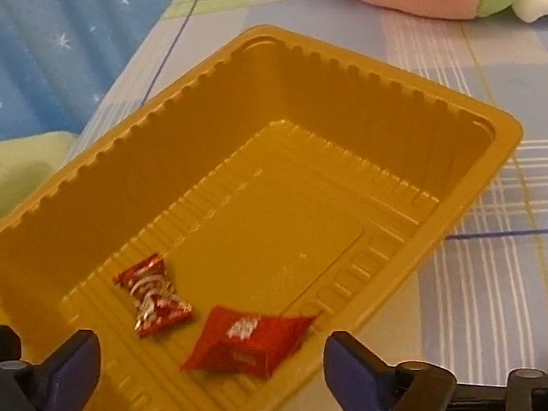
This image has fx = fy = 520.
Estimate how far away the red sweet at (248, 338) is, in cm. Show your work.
True span ≈ 3.1 cm
Edge pixels: (245, 373), (251, 313)
Span in pixels = √((251 − 245)² + (373 − 313)²) = 60 px
Distance = focal length × true span / span in pixels = 520 × 3.1 / 60 = 26.9 cm
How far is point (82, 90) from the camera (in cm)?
88.2
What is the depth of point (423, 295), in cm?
26.5
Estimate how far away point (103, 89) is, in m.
0.88
